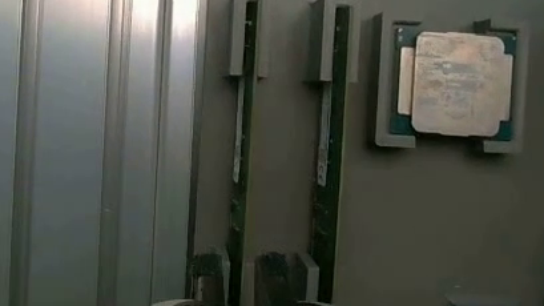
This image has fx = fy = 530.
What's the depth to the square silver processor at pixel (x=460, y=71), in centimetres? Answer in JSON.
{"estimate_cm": 22.0}
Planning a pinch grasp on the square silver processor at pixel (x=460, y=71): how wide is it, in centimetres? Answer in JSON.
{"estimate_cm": 4.3}
